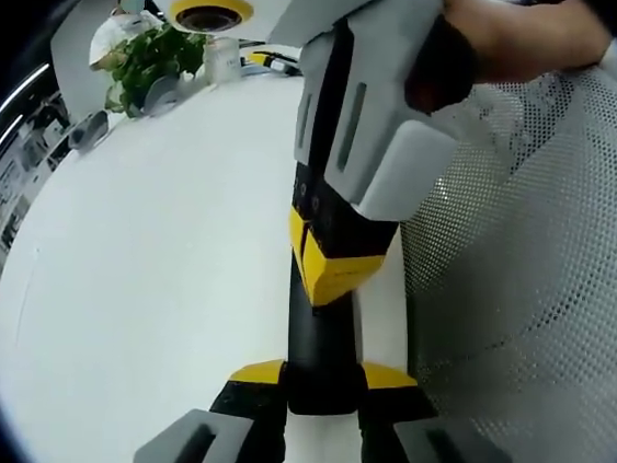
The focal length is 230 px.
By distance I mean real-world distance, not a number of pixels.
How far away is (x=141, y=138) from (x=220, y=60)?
26.1cm

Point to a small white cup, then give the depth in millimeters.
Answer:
[223, 59], 414 millimeters

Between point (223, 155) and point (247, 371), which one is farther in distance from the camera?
point (223, 155)

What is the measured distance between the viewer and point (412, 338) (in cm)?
12.9

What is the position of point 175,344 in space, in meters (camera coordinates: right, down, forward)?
(-0.093, 0.075, 0.126)

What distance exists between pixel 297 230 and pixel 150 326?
13.5 cm

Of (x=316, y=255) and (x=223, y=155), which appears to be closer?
(x=316, y=255)

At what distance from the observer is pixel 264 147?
0.253 metres

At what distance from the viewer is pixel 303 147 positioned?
0.329ft

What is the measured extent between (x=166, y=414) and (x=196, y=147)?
299 millimetres

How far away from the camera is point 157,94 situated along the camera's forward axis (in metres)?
0.376

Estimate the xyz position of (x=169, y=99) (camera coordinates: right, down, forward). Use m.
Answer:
(-0.338, -0.322, 0.415)

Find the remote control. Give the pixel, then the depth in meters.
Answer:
[319, 339], 0.108 meters

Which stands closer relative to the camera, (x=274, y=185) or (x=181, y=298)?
(x=181, y=298)

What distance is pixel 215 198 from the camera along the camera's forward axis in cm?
20.6

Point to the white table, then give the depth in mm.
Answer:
[147, 284], 155 mm

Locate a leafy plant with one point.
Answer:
[153,62]

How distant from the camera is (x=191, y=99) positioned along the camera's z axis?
0.436m

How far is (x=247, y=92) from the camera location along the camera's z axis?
0.400 m

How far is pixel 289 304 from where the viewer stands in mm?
128
